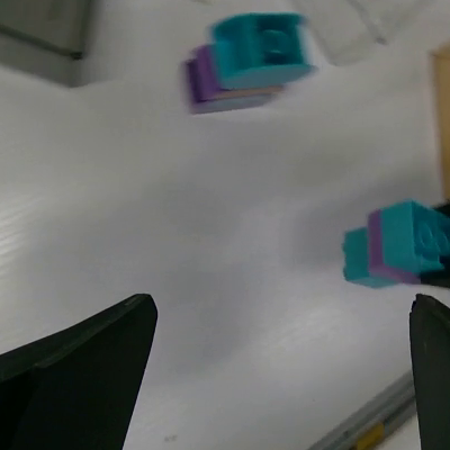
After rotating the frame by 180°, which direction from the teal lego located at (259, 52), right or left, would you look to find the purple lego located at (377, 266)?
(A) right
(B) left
B
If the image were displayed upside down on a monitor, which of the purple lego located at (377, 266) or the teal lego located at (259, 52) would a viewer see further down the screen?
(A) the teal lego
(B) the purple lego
A
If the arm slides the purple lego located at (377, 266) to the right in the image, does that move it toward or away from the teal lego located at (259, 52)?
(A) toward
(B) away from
B
